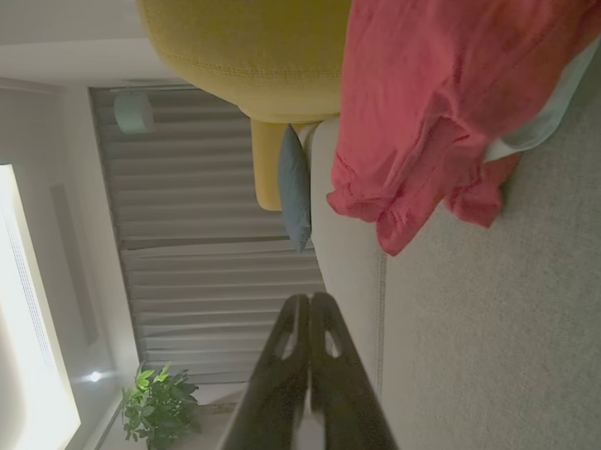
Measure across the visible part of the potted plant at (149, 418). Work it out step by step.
Physical span ~ 70.1 cm
Edge pixels: (127, 437), (190, 383)
Span in pixels = sqrt((190 - 127)**2 + (437 - 383)**2) = 83 px
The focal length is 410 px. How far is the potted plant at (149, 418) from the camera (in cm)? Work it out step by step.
Distance from the camera = focal length * physical span / span in pixels = 410 * 70.1 / 83 = 346.3 cm
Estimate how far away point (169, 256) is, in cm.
403.6
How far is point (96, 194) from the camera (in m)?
3.756
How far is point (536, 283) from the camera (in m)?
0.178
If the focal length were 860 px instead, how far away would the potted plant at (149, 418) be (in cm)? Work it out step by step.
Distance from the camera = focal length * physical span / span in pixels = 860 * 70.1 / 83 = 726.3 cm
